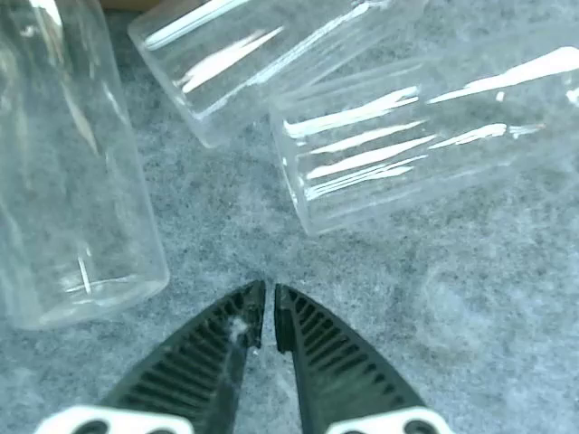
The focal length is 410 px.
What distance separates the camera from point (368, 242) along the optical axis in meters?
0.135

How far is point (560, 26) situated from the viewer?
14.6cm

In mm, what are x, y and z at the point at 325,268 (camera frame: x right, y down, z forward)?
(8, 17, 134)

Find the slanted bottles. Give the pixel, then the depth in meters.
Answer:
(407, 136), 0.141 meters

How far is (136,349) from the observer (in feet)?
0.429

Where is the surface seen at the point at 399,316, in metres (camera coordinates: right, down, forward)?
(0.032, 0.032, 0.132)

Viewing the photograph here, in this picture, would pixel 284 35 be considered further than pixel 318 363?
Yes

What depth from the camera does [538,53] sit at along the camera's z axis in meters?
0.145

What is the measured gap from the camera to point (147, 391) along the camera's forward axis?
0.272 ft

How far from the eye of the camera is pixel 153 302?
13.3cm

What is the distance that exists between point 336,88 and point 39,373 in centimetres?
13.5

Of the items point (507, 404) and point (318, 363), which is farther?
point (507, 404)

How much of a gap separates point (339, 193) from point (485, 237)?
0.050 meters

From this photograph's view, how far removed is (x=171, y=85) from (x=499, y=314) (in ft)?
0.442

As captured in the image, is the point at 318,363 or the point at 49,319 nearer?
the point at 318,363

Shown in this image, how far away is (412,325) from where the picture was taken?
13.2 cm

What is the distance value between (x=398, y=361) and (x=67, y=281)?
11.0 cm

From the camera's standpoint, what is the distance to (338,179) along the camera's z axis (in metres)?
0.138
